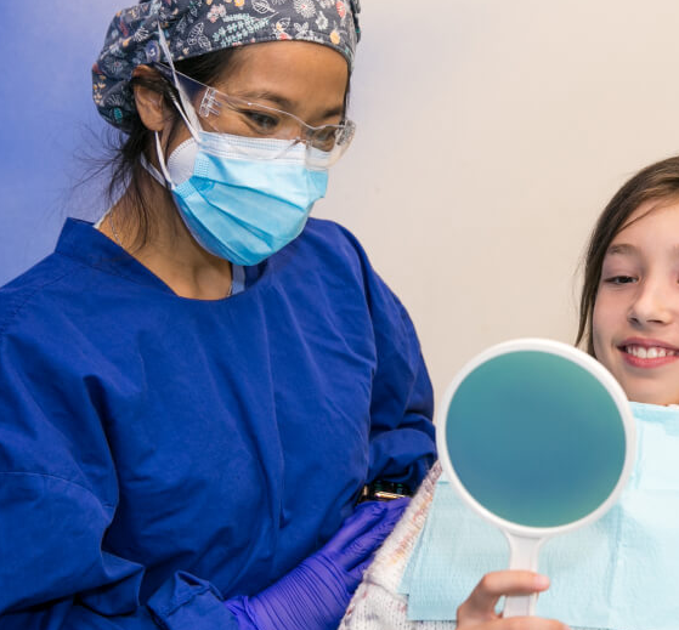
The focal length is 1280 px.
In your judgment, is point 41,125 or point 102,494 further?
point 41,125

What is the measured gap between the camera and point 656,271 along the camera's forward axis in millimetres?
1327

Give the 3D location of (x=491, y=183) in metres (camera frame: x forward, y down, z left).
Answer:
(2.07, -0.21, -0.25)

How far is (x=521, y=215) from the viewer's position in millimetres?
2118

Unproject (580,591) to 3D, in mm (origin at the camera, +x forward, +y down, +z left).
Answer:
(1146, 250, -217)

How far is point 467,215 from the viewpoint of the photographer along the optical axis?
206 cm

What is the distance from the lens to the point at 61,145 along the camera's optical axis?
66.9 inches

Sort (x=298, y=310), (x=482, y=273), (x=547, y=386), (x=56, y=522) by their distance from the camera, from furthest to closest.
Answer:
(x=482, y=273), (x=298, y=310), (x=56, y=522), (x=547, y=386)

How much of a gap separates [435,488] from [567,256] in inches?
38.8

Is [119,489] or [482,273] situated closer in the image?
[119,489]

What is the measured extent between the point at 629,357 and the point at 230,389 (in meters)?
0.42

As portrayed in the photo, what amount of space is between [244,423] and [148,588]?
0.64 ft

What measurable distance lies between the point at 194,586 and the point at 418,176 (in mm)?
915

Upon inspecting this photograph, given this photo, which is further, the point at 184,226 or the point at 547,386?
the point at 184,226

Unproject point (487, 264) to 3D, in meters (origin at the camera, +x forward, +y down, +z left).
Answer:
(2.11, -0.08, -0.25)

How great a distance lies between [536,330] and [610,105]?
1.34ft

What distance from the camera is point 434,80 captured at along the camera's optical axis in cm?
196

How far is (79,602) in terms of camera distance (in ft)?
4.08

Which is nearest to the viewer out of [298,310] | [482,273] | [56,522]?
[56,522]

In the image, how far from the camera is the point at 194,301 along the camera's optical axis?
133 cm

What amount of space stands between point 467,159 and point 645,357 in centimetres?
79

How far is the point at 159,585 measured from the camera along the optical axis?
1.32 m

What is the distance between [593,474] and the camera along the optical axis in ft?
3.06
